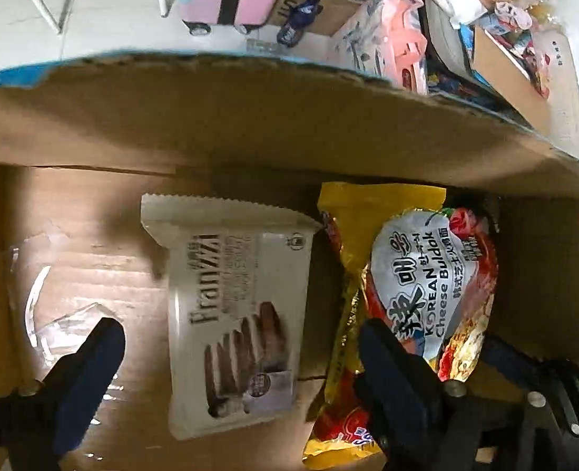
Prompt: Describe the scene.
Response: The view looks down into a cardboard box holding a pale Franzzi pack and a shiny yellow and red packet. Dark gripper parts show at the lower corners. Beyond the box's edge, assorted items are partly visible on a light surface.

Prompt: Could you estimate how far the white Franzzi biscuit pack located at (238, 320) is from the camera? (in inches) Answer in a sentence.
Response: The camera sees the white Franzzi biscuit pack located at (238, 320) at a depth of 5.0 in.

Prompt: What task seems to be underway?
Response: The gripper seems to be placing packaged snacks into a cardboard box or taking them out.

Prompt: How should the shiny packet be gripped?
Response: Grip it gently, as the soft wrapper could crumple or tear and the contents could get crushed.

Prompt: How far is the box floor located at (54, 309) from where the picture was taken? (in inches) Answer in a sentence.
Response: The box floor located at (54, 309) has a depth from the camera of 5.0 in.

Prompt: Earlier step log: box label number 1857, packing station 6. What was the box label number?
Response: The box label number was 1857.

